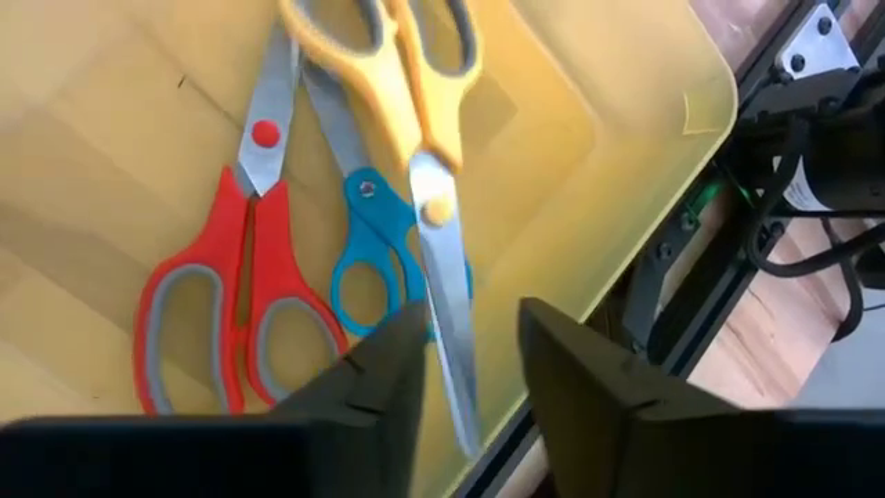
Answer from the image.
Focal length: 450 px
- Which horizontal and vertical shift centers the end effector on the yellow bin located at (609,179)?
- 2.9 inches to the right, 0.3 inches up.
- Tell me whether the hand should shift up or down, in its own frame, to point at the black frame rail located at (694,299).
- Down.
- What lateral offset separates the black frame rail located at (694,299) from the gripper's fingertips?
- 5.1 inches to the right.
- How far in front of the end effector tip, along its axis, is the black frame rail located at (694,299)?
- 4.9 inches.
